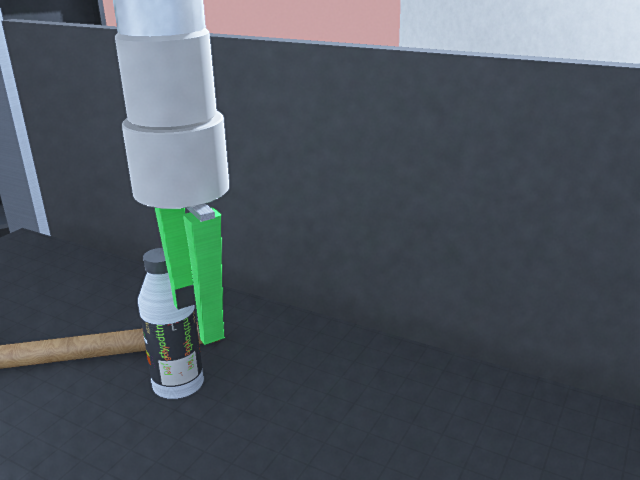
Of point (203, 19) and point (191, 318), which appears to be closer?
point (203, 19)

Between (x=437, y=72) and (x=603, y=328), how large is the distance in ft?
1.04

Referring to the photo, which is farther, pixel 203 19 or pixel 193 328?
pixel 193 328

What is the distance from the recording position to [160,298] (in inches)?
23.72

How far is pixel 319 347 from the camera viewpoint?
72.3 centimetres

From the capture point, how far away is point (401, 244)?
2.472ft

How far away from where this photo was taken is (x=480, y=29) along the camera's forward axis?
4545mm

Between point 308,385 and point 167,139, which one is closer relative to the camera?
point 167,139

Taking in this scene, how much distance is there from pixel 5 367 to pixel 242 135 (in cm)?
38.0

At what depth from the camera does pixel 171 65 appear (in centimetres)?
42.3

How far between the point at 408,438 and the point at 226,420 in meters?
0.17

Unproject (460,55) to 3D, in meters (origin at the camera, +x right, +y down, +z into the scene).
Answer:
(0.139, -0.182, 0.631)

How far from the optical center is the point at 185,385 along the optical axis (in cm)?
64.7

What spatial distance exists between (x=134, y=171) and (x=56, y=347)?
0.33m

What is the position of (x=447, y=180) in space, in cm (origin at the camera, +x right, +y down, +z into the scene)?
(13.8, -6.4, 69.2)

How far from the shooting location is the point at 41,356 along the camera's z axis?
0.69m

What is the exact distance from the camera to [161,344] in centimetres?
62.0

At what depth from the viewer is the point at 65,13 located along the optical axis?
2186 millimetres

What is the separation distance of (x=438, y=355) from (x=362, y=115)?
10.96 inches

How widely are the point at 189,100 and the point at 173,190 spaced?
6.5cm

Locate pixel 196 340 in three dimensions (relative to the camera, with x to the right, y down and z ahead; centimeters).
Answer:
(-12.4, 10.1, 64.4)
